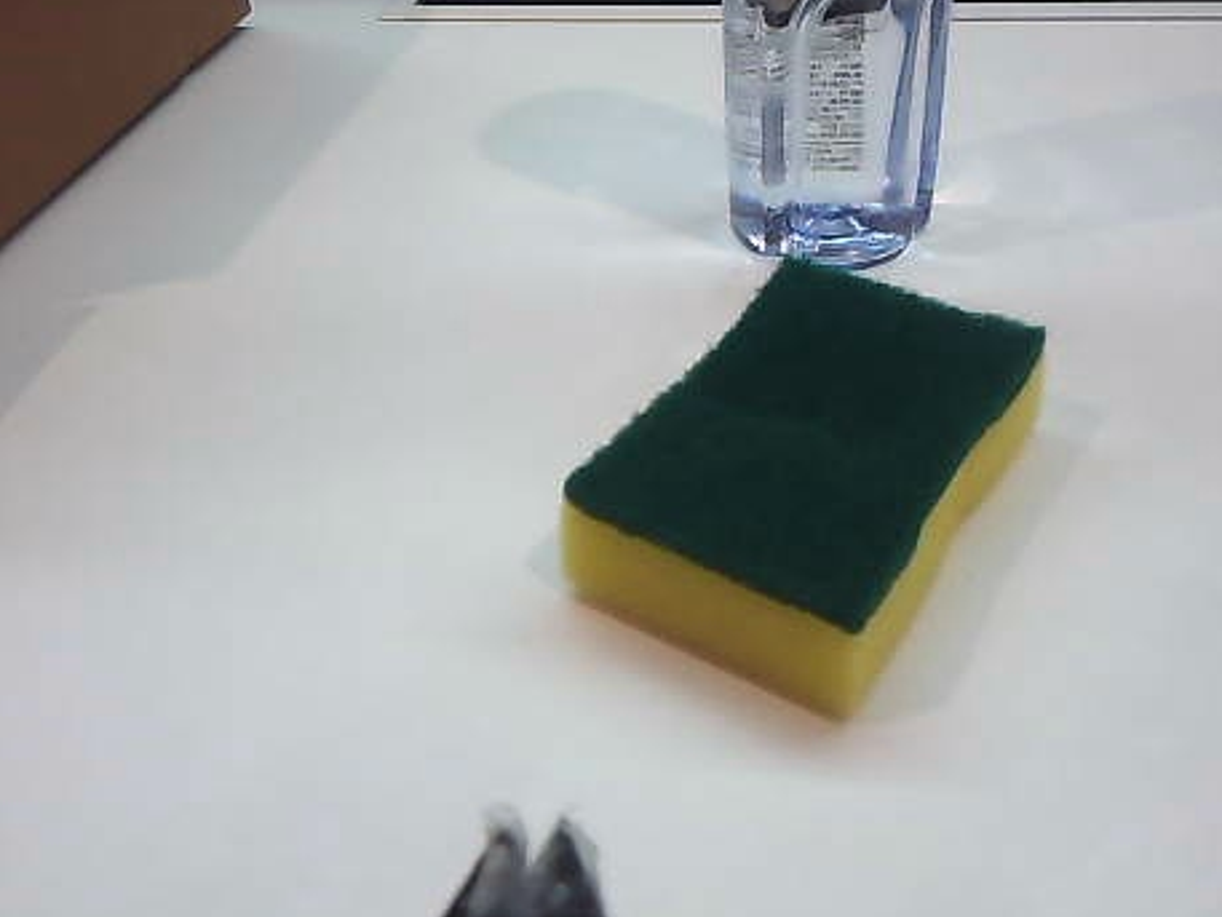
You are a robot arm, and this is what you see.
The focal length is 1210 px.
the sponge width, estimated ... 6.9cm
